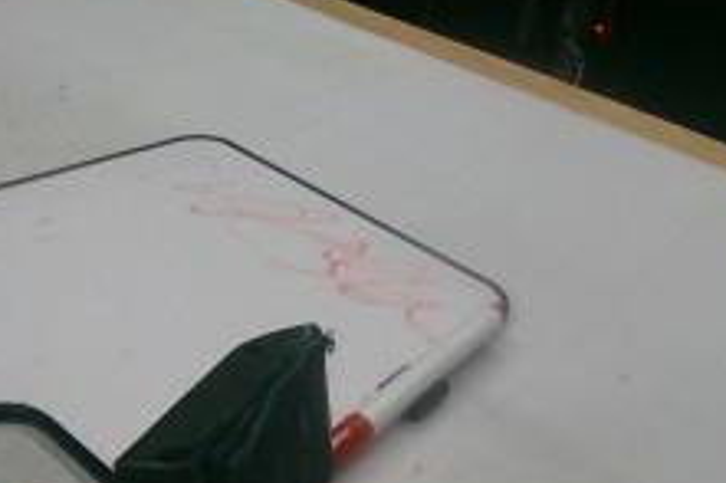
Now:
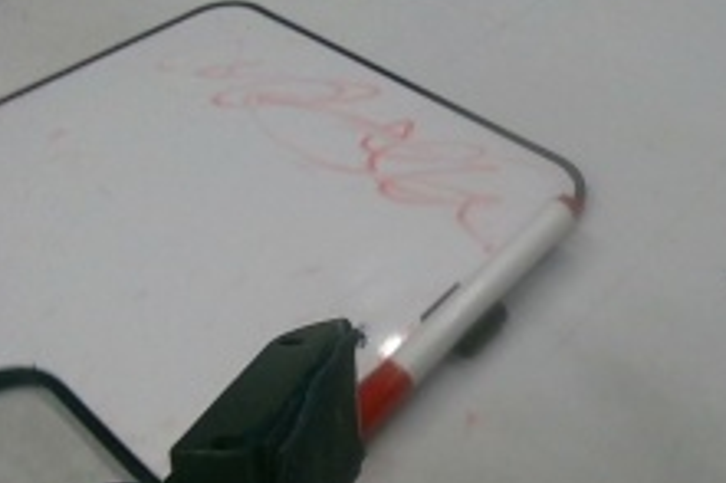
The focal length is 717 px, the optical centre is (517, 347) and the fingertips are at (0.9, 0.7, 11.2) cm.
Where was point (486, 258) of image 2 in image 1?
[430, 347]
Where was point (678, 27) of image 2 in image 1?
[579, 198]
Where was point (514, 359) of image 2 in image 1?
[453, 426]
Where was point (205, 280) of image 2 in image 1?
[186, 346]
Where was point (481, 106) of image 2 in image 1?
[423, 237]
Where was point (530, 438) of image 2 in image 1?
out of view
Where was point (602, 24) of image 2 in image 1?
[520, 189]
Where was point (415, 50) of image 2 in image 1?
[368, 191]
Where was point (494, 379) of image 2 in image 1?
[437, 439]
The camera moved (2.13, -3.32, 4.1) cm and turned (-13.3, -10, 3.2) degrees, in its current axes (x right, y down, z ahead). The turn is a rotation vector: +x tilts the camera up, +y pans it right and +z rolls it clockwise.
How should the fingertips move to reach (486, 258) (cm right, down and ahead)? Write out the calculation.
Match in image 1: (430, 347)
Lens distortion: small
Corrected for the turn = (430, 347) rotated by (13.3, 10, -3.2) degrees = (551, 179)
Disparity in y = 179 − 258 = -79 px
Pixels from centre = 179 − 347 = -168 px
Depth = (focal length × move down − pixels from centre × move ahead) ÷ disparity = (717 × (-3.32) − (-168) × 4.1) ÷ (-79) = (-2380.44 − (-688.8)) ÷ (-79) = -1691.64 ÷ (-79) = 21.4 cm
Right of the camera = (x − centre x) × depth ÷ focal length = (486 − 517) × 21.4 ÷ 717 = -0.9 cm
Down from the camera = (y − centre y) × depth ÷ focal length = (258 − 347) × 21.4 ÷ 717 = -2.7 cm
Offset = (right, down, depth) − fingertips = (-0.9, -2.7, 21.4) − (0.9, 0.7, 11.2) = (-1.8, -3.4, 10.2) cm
Is that point where the fingertips would close? no
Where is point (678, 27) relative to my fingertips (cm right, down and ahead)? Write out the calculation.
Match in image 1: (579, 198)
Lens distortion: small
Corrected for the turn = (579, 198) rotated by (13.3, 10, -3.2) degrees = (705, -4)
Disparity in y = -4 − 27 = -31 px
Pixels from centre = -4 − 347 = -351 px
Depth = (focal length × move down − pixels from centre × move ahead) ÷ disparity = (717 × (-3.32) − (-351) × 4.1) ÷ (-31) = (-2380.44 − (-1439.1)) ÷ (-31) = -941.34 ÷ (-31) = 30.4 cm
Right of the camera = (x − centre x) × depth ÷ focal length = (678 − 517) × 30.4 ÷ 717 = 6.8 cm
Down from the camera = (y − centre y) × depth ÷ focal length = (27 − 347) × 30.4 ÷ 717 = -13.6 cm
Offset = (right, down, depth) − fingertips = (6.8, -13.6, 30.4) − (0.9, 0.7, 11.2) = (5.9, -14.3, 19.2) cm
Is that point where the fingertips would close? no
